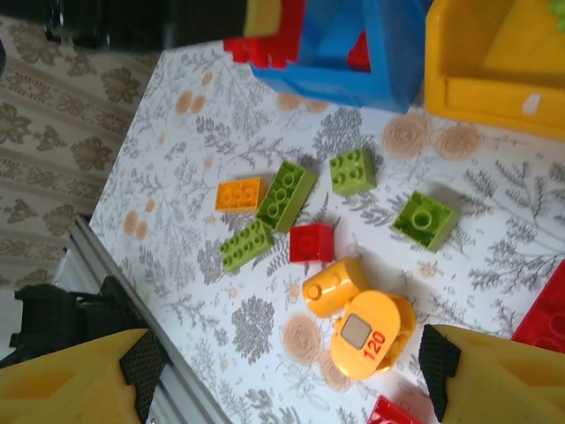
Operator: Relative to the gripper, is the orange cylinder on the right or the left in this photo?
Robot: Right.
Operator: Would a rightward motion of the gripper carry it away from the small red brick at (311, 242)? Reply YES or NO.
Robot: NO.
